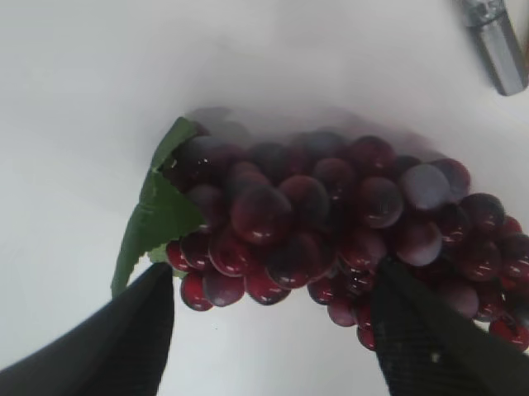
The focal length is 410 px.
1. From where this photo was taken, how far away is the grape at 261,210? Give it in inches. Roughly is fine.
5
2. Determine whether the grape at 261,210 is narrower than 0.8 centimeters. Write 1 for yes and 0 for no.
0
